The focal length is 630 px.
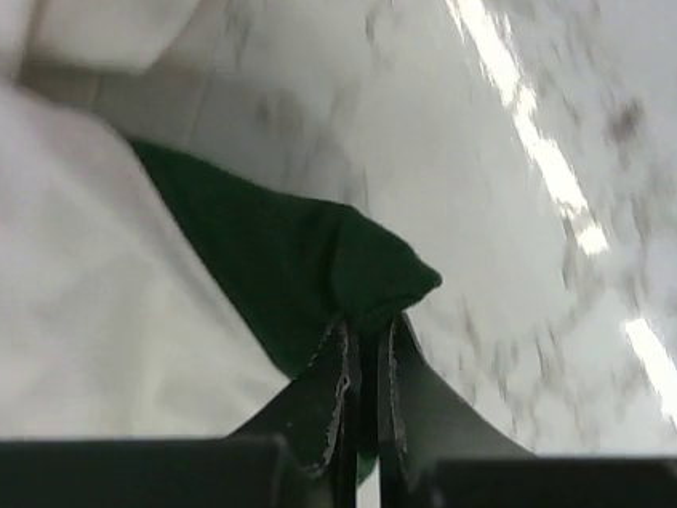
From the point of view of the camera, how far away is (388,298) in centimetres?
13.4

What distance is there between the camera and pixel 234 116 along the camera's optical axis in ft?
0.555

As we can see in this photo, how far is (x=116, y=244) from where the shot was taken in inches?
6.06

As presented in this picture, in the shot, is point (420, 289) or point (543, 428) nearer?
point (420, 289)

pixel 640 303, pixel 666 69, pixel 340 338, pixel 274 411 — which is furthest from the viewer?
pixel 640 303

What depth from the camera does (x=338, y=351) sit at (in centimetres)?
11.3

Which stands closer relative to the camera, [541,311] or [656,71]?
[656,71]

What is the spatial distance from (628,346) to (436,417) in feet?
0.479

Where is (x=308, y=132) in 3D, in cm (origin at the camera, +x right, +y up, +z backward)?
(-0.8, 3.3, -17.1)

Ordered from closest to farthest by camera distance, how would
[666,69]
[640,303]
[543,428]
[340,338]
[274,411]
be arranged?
[274,411], [340,338], [666,69], [640,303], [543,428]

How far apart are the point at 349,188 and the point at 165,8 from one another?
6.6cm

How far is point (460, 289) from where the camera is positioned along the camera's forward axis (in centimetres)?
19.3

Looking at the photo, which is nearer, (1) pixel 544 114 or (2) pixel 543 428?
(1) pixel 544 114

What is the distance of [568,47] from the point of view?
16.1 cm

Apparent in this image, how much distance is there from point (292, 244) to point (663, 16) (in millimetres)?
114

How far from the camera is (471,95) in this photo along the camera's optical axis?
0.167 m

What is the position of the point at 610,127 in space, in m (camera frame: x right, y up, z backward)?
(0.076, 0.035, -0.170)

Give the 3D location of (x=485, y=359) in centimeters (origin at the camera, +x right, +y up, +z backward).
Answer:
(4.9, -3.5, -20.5)

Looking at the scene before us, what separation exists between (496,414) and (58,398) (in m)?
0.137

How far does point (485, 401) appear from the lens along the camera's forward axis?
212 millimetres

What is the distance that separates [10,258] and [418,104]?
4.26 inches

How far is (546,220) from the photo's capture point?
0.183 meters

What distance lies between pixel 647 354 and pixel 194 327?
0.147 m
